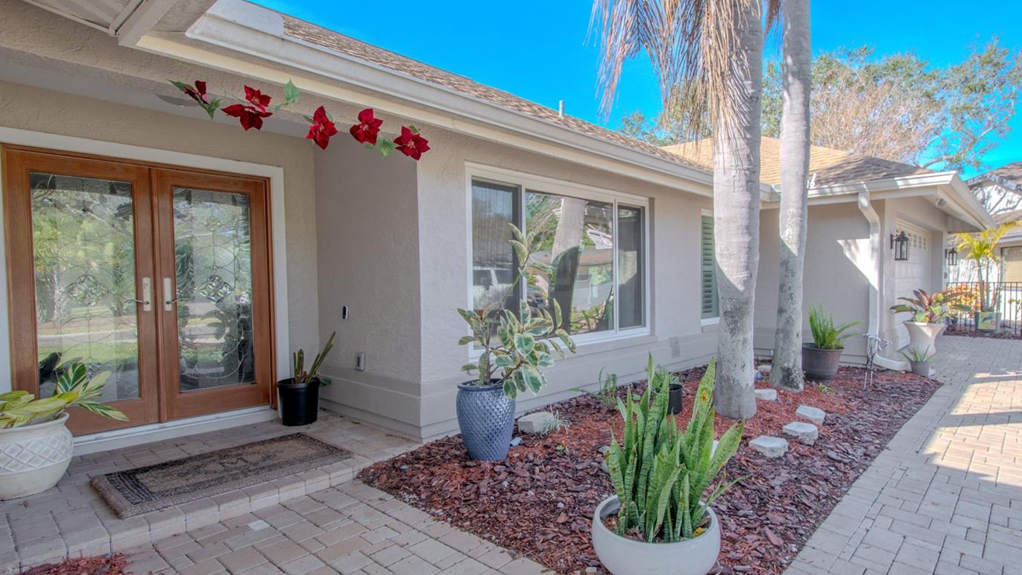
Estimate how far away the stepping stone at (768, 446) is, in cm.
406.6
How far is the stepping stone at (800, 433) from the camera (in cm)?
444.3
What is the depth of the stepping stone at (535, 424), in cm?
453.5
